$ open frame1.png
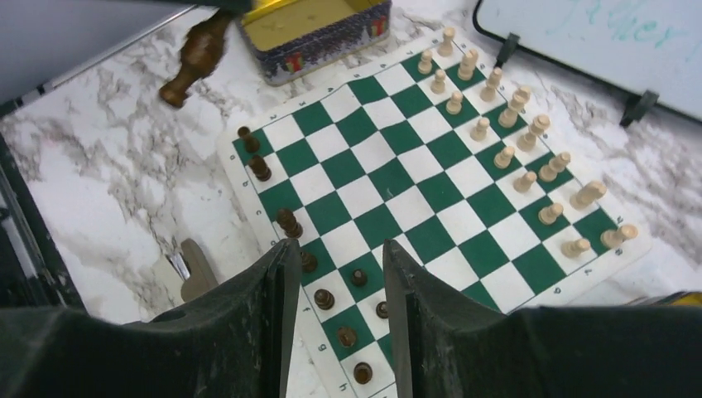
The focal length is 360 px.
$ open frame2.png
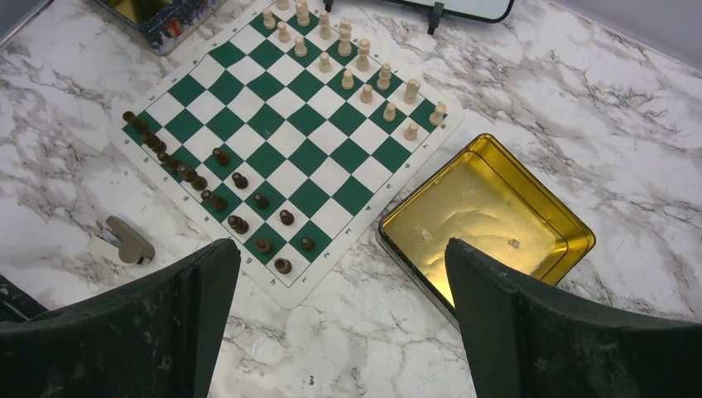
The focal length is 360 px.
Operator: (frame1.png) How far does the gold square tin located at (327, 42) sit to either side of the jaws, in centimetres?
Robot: left by 2.3 centimeters
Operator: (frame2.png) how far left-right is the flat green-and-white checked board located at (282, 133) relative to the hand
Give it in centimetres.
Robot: left by 8.5 centimeters
